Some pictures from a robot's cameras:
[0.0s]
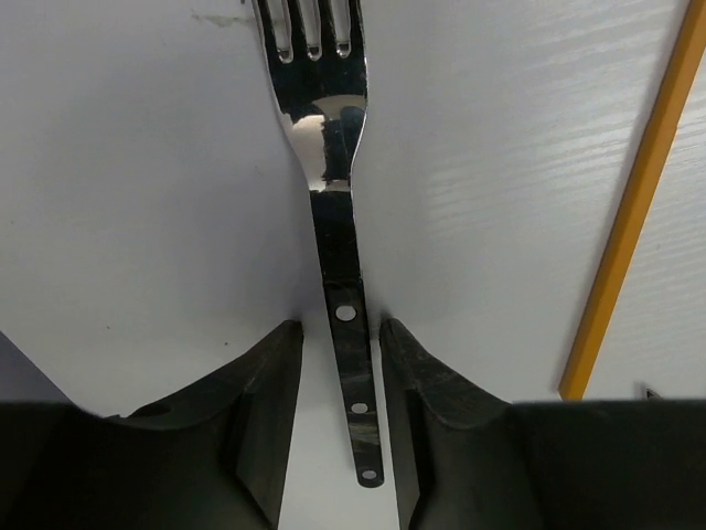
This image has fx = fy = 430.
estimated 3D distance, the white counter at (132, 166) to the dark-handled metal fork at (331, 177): 5 cm
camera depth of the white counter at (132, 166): 11 cm
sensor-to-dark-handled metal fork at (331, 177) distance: 11 cm
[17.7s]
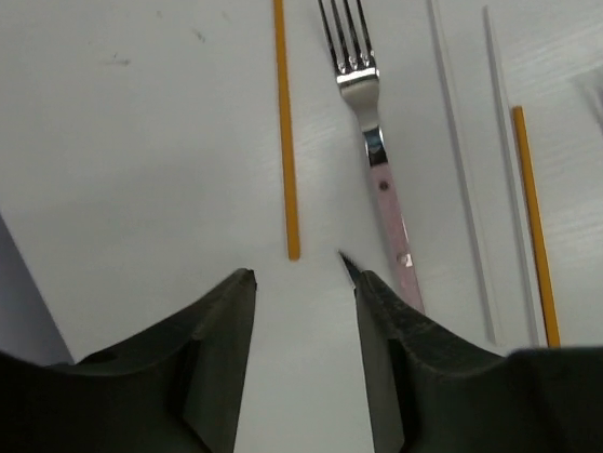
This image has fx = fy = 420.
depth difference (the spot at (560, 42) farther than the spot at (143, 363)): 15 cm
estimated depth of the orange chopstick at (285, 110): 25 cm
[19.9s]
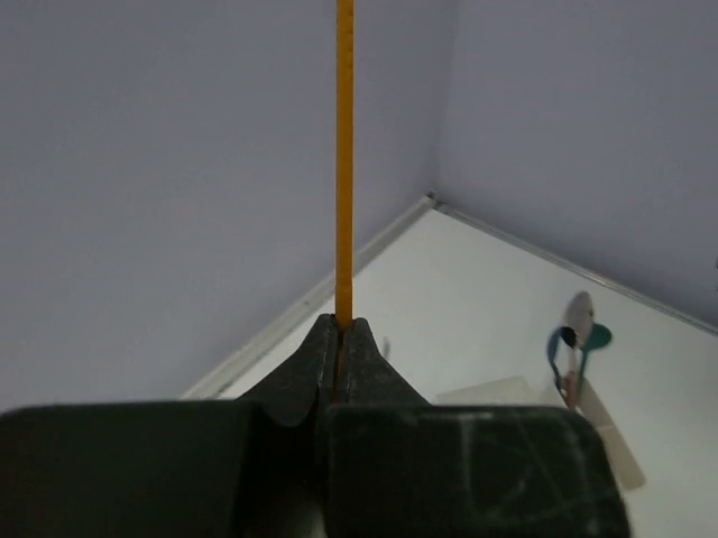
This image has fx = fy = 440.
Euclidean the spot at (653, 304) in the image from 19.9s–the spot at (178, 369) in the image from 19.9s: 78 cm
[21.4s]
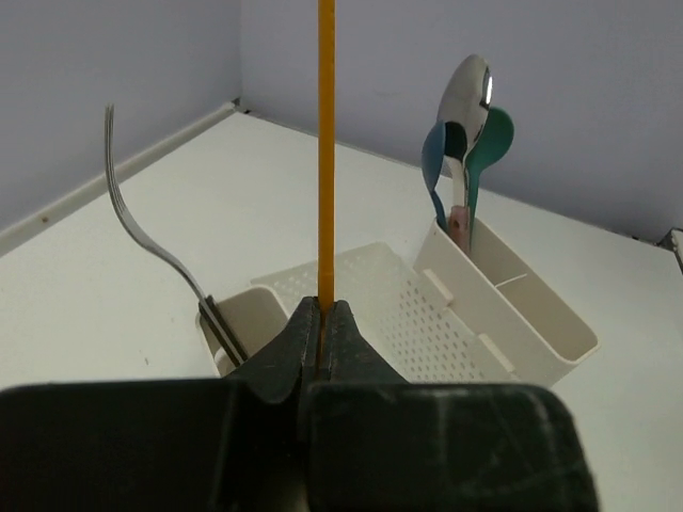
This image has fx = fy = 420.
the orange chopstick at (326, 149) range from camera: 12 cm
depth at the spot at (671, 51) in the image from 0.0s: 10 cm
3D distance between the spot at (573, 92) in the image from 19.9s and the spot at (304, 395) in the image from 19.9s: 76 cm
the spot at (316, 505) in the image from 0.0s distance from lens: 21 cm
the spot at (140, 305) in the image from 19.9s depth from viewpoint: 51 cm
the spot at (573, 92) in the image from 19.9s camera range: 69 cm
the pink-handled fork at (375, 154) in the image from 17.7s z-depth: 25 cm
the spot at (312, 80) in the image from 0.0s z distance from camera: 10 cm
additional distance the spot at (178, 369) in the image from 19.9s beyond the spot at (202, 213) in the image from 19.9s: 10 cm
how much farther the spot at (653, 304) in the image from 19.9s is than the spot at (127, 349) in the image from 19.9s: 23 cm
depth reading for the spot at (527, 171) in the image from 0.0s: 11 cm
